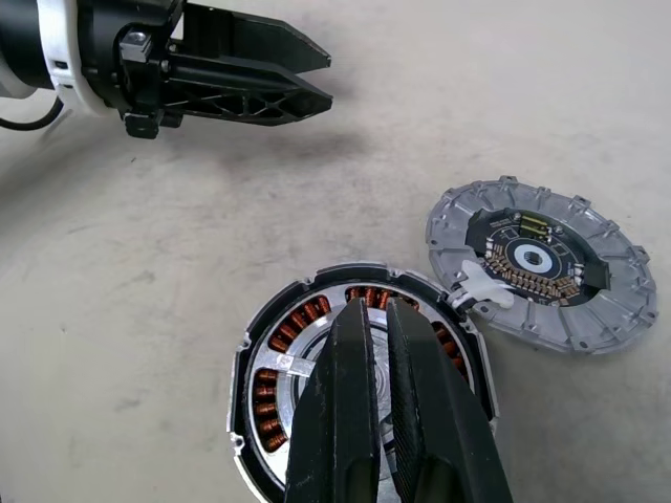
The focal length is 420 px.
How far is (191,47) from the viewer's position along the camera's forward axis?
0.21 m

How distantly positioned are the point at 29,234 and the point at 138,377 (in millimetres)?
120

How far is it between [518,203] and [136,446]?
0.619 feet

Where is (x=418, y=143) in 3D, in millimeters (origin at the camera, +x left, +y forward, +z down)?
(-50, 234, -62)

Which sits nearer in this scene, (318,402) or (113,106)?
(318,402)

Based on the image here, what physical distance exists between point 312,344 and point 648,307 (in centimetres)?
12.4

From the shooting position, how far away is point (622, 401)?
149 millimetres

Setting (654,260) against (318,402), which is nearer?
(318,402)

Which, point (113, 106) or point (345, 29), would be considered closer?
point (113, 106)

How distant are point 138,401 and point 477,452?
0.15m

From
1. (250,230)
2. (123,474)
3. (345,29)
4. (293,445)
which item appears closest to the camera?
(293,445)

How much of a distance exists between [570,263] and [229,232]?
158mm

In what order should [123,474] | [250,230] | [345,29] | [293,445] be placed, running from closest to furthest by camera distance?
1. [293,445]
2. [123,474]
3. [250,230]
4. [345,29]

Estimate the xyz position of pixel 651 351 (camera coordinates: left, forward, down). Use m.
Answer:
(-0.125, 0.159, 0.039)

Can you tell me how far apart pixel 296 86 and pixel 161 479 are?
17.0 cm

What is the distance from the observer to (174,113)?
0.648 feet

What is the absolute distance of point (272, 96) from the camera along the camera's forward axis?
188 millimetres

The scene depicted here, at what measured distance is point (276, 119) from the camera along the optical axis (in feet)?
0.67

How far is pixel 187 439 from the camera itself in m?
0.16

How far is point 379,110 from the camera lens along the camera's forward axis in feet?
0.83

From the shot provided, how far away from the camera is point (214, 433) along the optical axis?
0.519 ft

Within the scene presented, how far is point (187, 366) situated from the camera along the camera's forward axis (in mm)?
176

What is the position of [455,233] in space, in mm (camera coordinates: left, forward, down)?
(-52, 173, -8)
